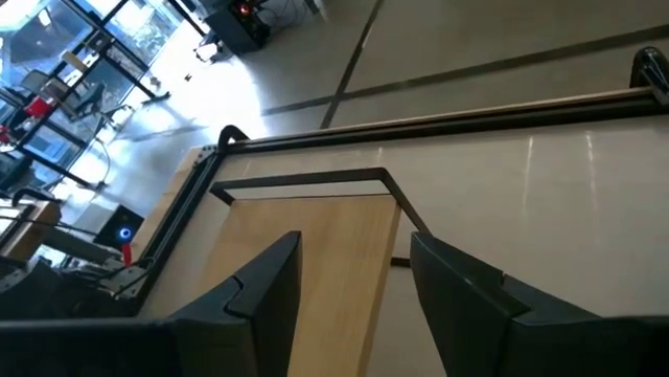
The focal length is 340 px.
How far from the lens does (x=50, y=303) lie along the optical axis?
44.1 cm

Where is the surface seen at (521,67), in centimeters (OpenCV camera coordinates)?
(89.5, -58.0, 160.8)

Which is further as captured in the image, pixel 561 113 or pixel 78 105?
pixel 78 105

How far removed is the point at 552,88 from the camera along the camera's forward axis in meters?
1.449

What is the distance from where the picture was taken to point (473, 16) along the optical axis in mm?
2028

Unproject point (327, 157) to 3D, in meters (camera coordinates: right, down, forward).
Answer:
(-0.010, -0.054, 0.586)

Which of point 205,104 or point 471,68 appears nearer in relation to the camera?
point 471,68

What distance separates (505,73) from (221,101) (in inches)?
99.41

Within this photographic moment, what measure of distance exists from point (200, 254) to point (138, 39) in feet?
15.848

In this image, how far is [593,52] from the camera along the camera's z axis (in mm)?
1447

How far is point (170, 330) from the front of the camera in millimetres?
36

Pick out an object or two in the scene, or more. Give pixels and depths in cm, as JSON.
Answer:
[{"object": "shelf", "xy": [313, 251], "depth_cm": 28.0}]

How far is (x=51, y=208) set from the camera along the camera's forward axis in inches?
53.95

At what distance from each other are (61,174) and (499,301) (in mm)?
4726

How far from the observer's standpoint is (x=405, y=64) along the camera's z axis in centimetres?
210.0

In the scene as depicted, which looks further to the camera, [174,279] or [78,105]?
[78,105]

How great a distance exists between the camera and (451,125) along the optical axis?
47.1cm

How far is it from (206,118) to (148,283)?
286.0 centimetres
